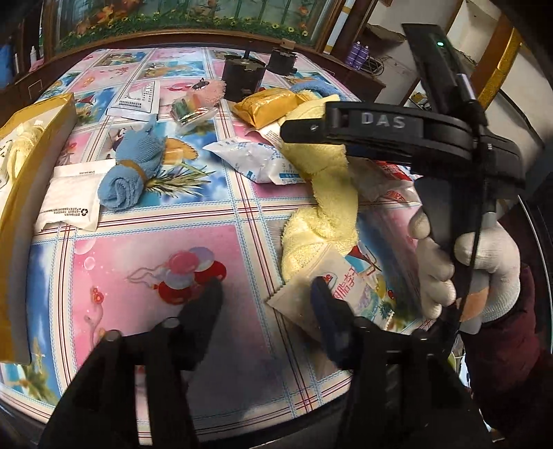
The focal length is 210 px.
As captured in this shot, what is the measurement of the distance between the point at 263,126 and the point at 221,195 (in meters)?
0.114

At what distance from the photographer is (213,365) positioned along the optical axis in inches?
4.01

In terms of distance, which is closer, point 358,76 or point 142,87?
point 142,87

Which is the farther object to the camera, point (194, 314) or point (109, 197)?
point (109, 197)

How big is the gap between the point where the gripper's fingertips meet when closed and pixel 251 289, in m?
0.012

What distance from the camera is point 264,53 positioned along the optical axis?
52.5 centimetres

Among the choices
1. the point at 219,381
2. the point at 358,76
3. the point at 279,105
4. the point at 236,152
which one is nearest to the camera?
the point at 219,381

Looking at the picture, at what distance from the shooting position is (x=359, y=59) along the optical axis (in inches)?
41.75

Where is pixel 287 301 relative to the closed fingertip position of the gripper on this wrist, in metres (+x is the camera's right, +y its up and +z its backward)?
(0.014, -0.014, -0.004)

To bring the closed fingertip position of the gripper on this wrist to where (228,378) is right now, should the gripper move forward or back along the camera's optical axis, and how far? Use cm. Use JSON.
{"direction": "back", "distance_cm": 3.1}

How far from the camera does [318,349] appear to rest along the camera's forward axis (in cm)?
12.3

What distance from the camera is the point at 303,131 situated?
141 millimetres

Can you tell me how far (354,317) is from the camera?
0.082m

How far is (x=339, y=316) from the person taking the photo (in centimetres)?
8.3

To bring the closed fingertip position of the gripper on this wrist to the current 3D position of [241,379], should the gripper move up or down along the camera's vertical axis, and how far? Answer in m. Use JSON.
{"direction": "down", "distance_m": 0.055}

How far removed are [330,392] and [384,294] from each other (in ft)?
0.316

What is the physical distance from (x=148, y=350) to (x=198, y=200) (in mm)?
123

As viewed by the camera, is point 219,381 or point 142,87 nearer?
point 219,381

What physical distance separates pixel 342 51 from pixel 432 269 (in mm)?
1752

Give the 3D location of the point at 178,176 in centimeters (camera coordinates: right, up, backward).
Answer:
(-7.5, 4.3, -16.9)

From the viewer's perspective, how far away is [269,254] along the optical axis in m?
0.153

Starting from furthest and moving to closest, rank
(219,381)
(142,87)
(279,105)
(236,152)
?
(142,87) → (279,105) → (236,152) → (219,381)

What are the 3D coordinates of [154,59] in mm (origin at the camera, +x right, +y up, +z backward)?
(-261, 390, -331)

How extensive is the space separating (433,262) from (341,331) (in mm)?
95

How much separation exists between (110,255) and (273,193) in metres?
0.141

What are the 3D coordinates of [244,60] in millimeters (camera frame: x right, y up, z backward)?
(-30, 235, -234)

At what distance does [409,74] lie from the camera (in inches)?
39.49
